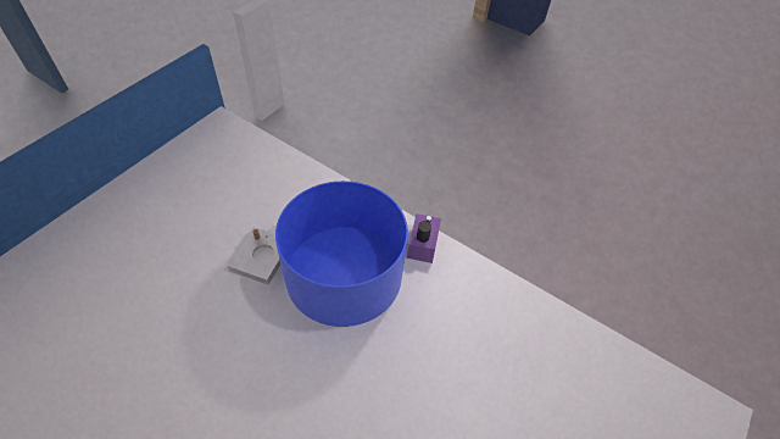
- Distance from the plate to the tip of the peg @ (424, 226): 0.04 m
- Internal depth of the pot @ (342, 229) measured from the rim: 0.15 m
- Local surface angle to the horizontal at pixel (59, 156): 90 deg
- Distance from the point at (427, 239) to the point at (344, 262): 0.18 m
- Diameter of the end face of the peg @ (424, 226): 0.03 m
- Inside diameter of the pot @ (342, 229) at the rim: 0.24 m
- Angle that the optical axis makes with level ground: 52 deg
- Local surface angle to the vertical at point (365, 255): 90 deg
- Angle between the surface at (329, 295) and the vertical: 0 deg
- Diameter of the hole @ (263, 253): 0.04 m
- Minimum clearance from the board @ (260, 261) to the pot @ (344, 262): 0.01 m
